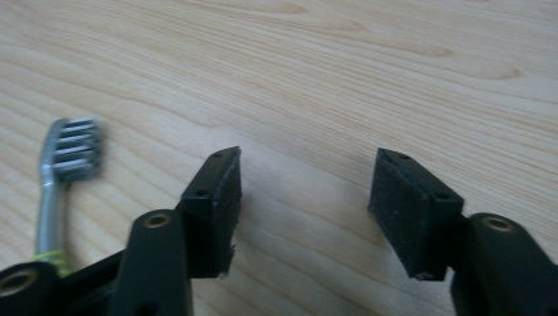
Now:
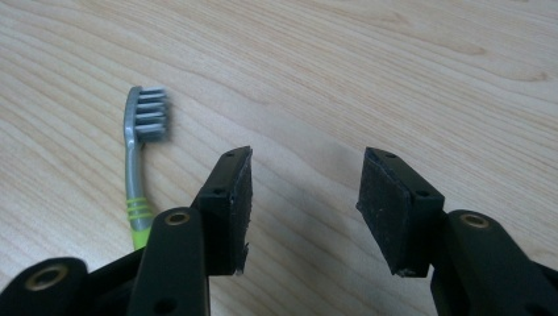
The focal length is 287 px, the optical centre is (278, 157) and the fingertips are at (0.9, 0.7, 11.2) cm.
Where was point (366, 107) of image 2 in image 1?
[327, 120]
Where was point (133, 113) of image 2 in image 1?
[53, 149]
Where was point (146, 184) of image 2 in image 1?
[69, 232]
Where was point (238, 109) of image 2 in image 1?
[183, 136]
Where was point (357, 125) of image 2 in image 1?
[317, 141]
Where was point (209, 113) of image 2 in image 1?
[149, 143]
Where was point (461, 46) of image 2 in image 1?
[425, 49]
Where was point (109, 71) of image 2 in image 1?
[37, 105]
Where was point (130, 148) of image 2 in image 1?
[48, 190]
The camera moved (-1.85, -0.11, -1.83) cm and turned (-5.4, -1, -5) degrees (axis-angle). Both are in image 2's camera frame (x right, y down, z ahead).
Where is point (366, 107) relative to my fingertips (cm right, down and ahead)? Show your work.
Match in image 1: (327, 120)
Lens distortion: small
With the camera's turn undone = (327, 120) rotated by (5.4, 1, 5) degrees = (337, 97)
Shift in x = 337 - 366 = -29 px
Pixels from centre = 337 - 278 = 59 px
Depth = (focal length * move right - pixels from centre * move ahead) / shift = (287 * (-1.85) - 59 * (-1.83)) / (-29) = (-530.95 - (-107.97)) / (-29) = -422.98 / (-29) = 14.6 cm
Right of the camera = (x - centre x) * depth / focal length = (366 - 278) * 14.6 / 287 = 4.5 cm
Down from the camera = (y - centre y) * depth / focal length = (107 - 157) * 14.6 / 287 = -2.5 cm
Offset = (right, down, depth) - fingertips = (4.5, -2.5, 14.6) - (0.9, 0.7, 11.2) = (3.6, -3.2, 3.4) cm
Between the fingers? no
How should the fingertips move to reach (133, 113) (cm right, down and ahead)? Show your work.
Match in image 1: (53, 149)
Lens distortion: small
With the camera's turn undone = (53, 149) rotated by (5.4, 1, 5) degrees = (61, 103)
Shift in x = 61 - 133 = -72 px
Pixels from centre = 61 - 278 = -217 px
Depth = (focal length * move right - pixels from centre * move ahead) / shift = (287 * (-1.85) - (-217) * (-1.83)) / (-72) = (-530.95 - 397.11) / (-72) = -928.06 / (-72) = 12.9 cm
Right of the camera = (x - centre x) * depth / focal length = (133 - 278) * 12.9 / 287 = -6.5 cm
Down from the camera = (y - centre y) * depth / focal length = (113 - 157) * 12.9 / 287 = -2.0 cm
Offset = (right, down, depth) - fingertips = (-6.5, -2.0, 12.9) - (0.9, 0.7, 11.2) = (-7.4, -2.7, 1.7) cm
Between the fingers? no
